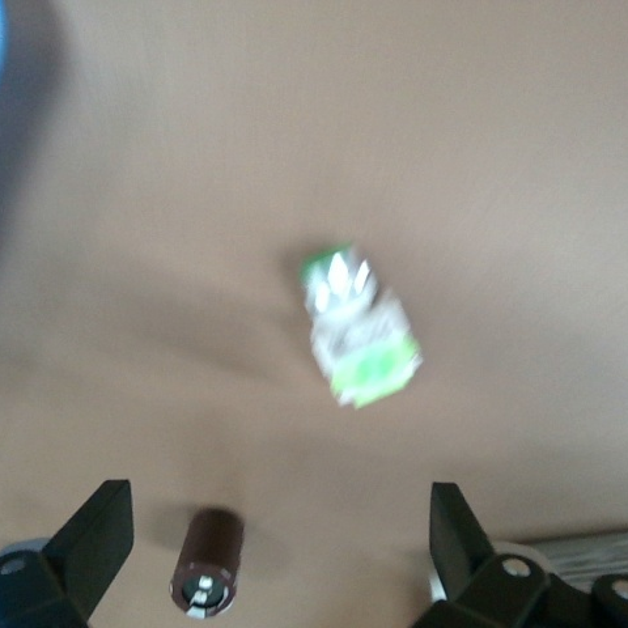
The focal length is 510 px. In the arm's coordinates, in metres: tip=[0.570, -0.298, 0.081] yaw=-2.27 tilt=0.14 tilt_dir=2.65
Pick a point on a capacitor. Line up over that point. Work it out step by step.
Capacitor: at (202, 588)
Spot straight below the gripper: (285, 413)
Offset right in the image: about -0.037 m
Offset up in the image: about -0.064 m
Image right, in the arm's axes = (cos(yaw), sin(yaw)) = (cos(-2.27), sin(-2.27)) = (-0.644, -0.765)
Image up, in the arm's axes = (-sin(yaw), cos(yaw)) = (0.765, -0.644)
Move = offset right * image right + offset up * image up = -0.037 * (-0.644, -0.765) + (-0.064) * (0.765, -0.644) = (-0.025, 0.070) m
Goal = tip + move = (0.570, -0.298) + (-0.025, 0.070) = (0.545, -0.228) m
Length of the move = sqrt((-0.025)^2 + 0.070^2) = 0.074 m
Lined up before moving (within 0.02 m)? 0.074 >= 0.02, so no
